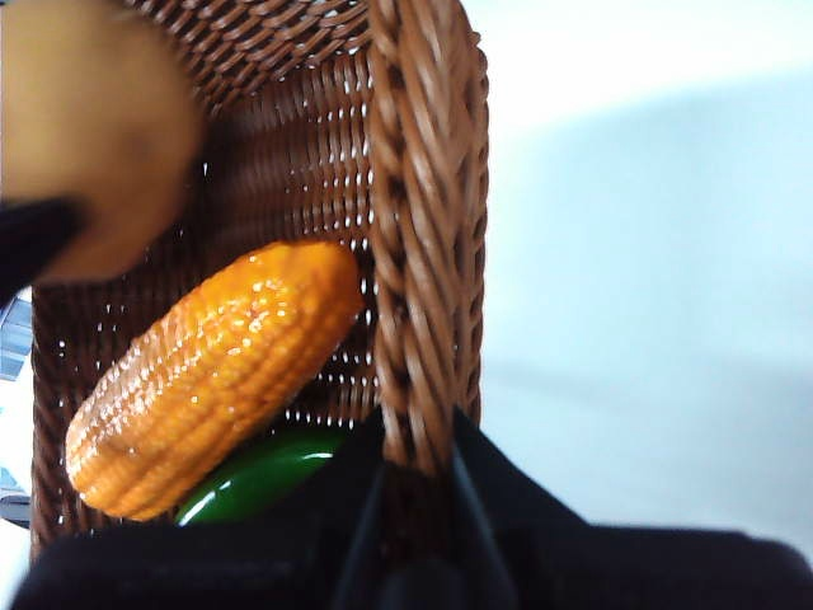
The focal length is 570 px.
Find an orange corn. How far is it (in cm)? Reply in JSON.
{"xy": [216, 367], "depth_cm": 14.7}
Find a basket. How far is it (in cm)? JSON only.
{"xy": [346, 104], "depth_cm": 18.8}
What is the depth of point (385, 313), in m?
0.109
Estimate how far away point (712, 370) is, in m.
0.273
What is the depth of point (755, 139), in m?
0.299
